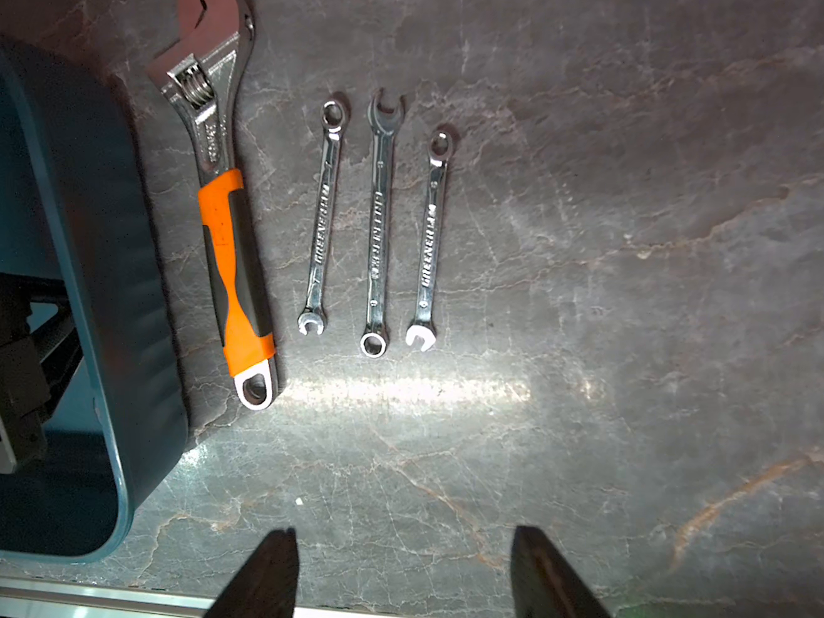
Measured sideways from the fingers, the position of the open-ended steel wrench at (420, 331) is 10 millimeters to the right.
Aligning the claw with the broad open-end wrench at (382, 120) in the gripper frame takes 9 millimeters to the left and 76 millimeters up.
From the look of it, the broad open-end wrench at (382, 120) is 193 millimeters from the camera.
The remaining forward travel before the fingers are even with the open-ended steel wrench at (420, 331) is 130 millimeters.
